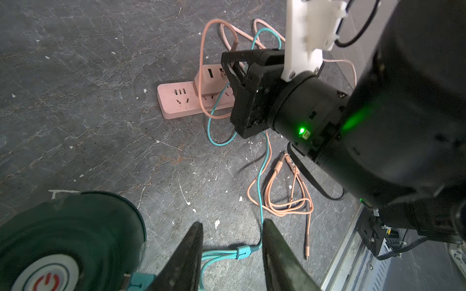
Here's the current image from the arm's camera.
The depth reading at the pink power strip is ten inches.
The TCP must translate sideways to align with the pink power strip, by three inches to the left.
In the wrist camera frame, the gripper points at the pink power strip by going up.
